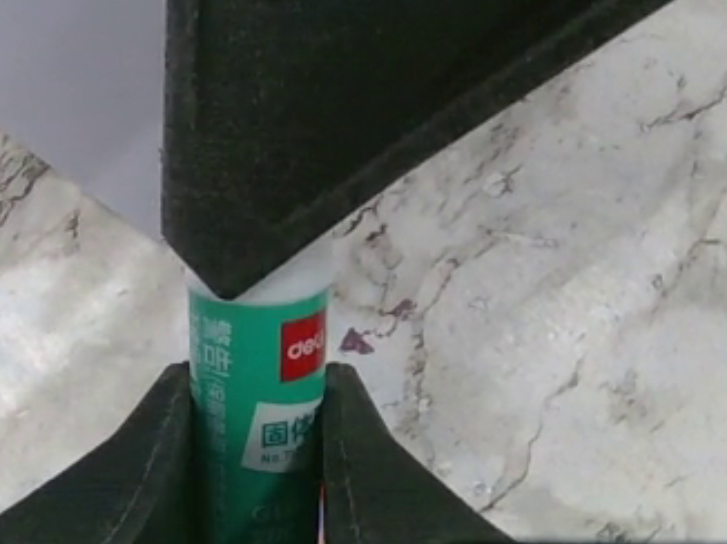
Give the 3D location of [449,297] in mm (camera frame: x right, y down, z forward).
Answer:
(25, 7, 257)

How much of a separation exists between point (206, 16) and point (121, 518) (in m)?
0.051

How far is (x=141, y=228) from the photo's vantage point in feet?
0.788

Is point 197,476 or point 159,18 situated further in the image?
point 159,18

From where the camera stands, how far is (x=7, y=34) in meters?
0.235

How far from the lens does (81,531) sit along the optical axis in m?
0.077

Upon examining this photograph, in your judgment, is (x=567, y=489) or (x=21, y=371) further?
(x=567, y=489)

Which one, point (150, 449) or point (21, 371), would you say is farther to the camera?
point (21, 371)

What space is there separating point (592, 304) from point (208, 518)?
6.57 inches

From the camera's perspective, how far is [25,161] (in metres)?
0.237

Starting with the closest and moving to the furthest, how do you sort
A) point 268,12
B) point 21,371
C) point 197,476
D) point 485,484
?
1. point 268,12
2. point 197,476
3. point 21,371
4. point 485,484

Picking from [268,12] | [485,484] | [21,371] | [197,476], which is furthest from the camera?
[485,484]

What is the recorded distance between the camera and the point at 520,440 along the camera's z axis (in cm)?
26.0

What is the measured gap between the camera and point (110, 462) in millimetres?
97

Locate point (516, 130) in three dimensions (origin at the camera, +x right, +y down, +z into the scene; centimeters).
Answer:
(4.5, -4.2, 26.1)

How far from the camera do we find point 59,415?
0.238 meters

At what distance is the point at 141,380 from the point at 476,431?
98 mm

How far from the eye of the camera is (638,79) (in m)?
0.268

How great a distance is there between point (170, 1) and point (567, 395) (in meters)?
0.201

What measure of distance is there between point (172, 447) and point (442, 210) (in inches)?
6.43

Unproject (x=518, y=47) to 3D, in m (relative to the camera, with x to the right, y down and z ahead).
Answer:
(0.015, -0.022, 0.085)

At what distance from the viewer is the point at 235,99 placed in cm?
9.3
